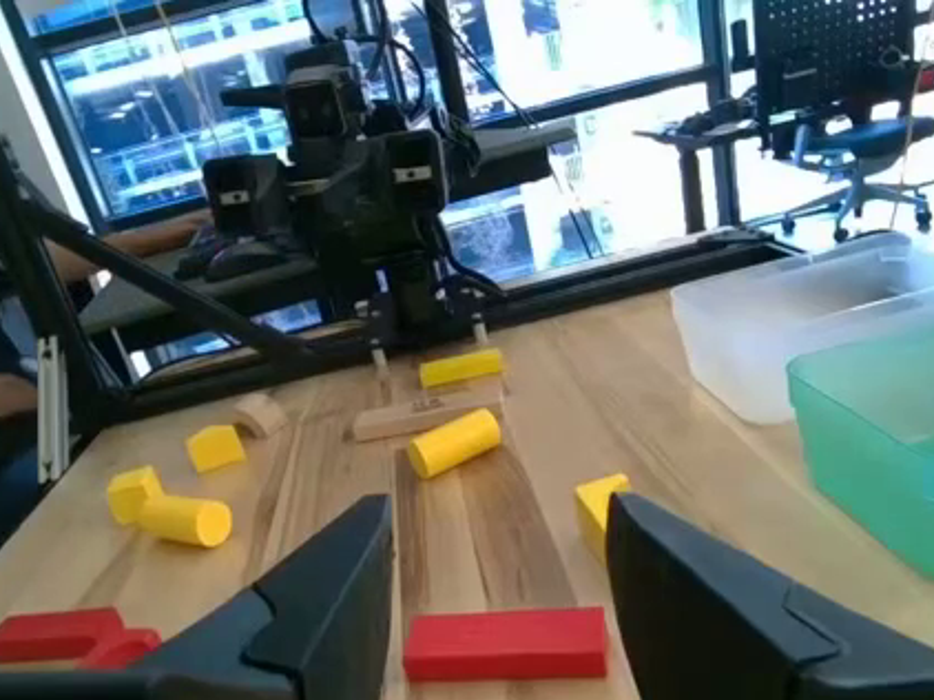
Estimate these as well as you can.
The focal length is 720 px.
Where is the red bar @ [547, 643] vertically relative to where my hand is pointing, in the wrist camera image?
15.1 centimeters down
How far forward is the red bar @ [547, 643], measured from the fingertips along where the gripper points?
Roughly 15.9 centimeters
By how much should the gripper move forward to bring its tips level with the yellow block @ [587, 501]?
Roughly 23.9 centimeters
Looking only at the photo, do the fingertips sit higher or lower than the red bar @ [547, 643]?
Higher
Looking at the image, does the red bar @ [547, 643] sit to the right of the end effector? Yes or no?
Yes
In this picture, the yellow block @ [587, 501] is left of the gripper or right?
Right
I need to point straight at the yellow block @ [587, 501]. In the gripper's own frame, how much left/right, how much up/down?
6.5 centimeters right / 12.5 centimeters down
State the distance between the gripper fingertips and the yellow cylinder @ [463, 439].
Roughly 38.7 centimeters
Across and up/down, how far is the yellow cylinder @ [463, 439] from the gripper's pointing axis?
0.3 centimeters right / 14.2 centimeters down
